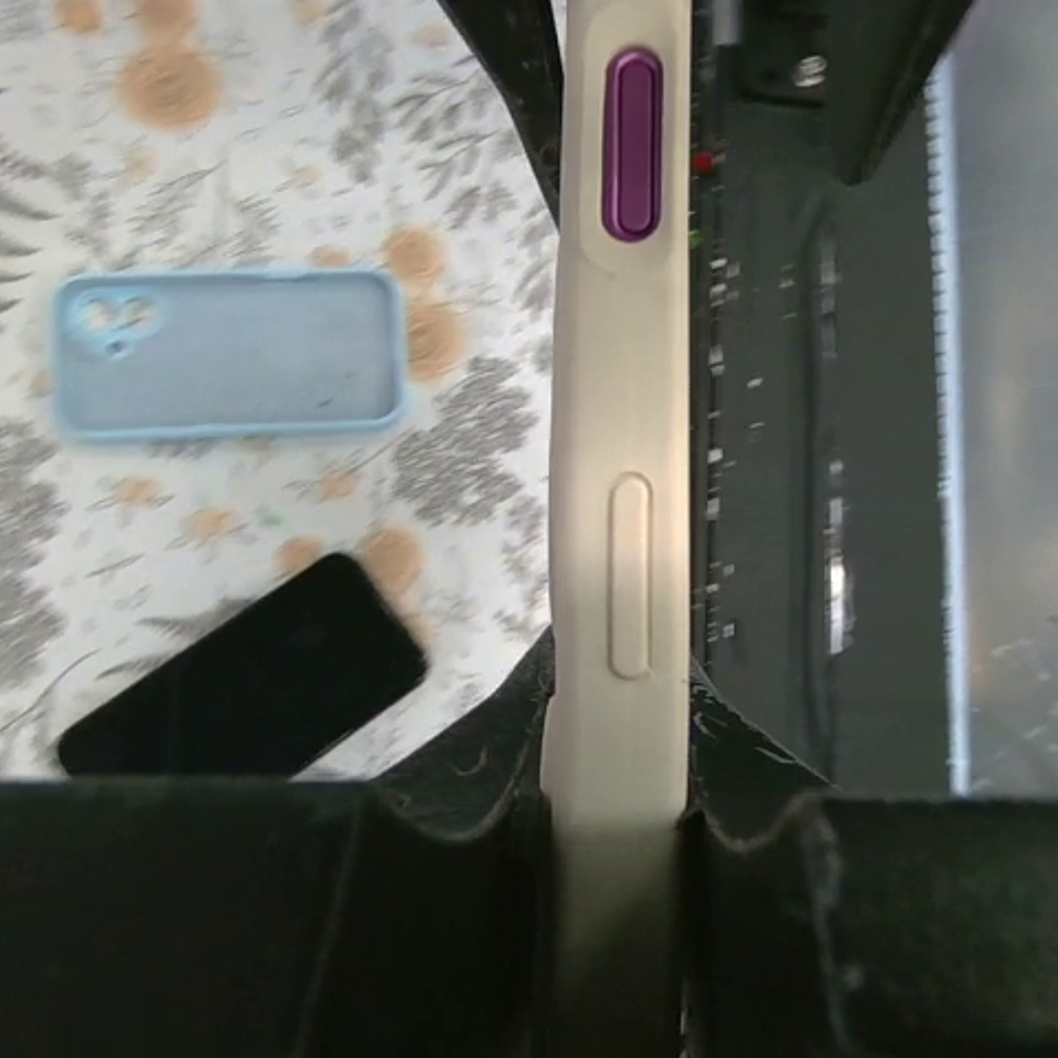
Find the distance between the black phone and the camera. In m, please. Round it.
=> I'd estimate 0.37 m.
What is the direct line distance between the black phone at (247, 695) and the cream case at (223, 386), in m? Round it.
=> Straight line: 0.14 m.
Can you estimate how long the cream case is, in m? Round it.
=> Best guess, 0.15 m.
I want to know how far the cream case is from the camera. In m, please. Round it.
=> Roughly 0.39 m from the viewpoint.
